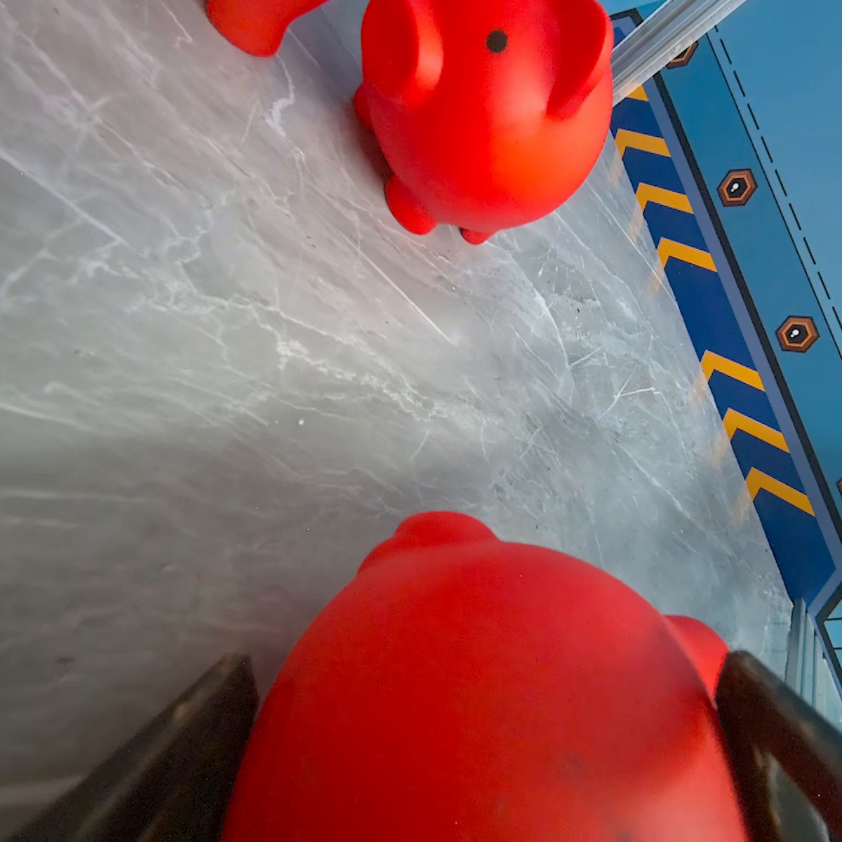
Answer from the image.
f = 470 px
**Are the gripper fingertips closer than 6 cm to the gripped red piggy bank located at (492, 699)?**
yes

